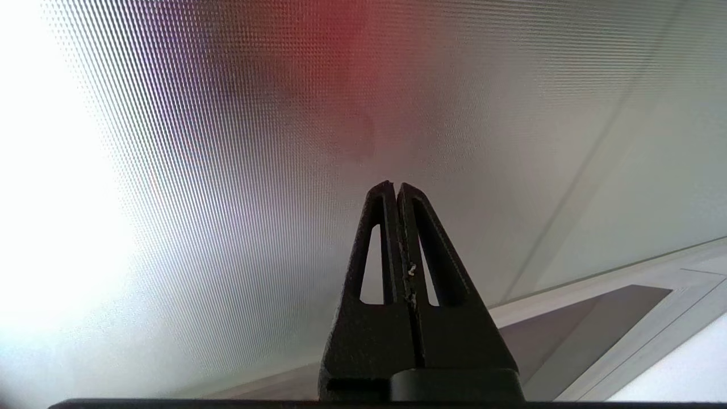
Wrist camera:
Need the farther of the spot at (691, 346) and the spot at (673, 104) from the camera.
the spot at (691, 346)
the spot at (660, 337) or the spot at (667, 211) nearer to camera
the spot at (667, 211)
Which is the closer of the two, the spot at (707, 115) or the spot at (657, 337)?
the spot at (707, 115)
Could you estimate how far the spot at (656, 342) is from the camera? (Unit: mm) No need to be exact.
approx. 498 millimetres
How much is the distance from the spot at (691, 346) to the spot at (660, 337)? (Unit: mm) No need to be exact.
approx. 32 millimetres
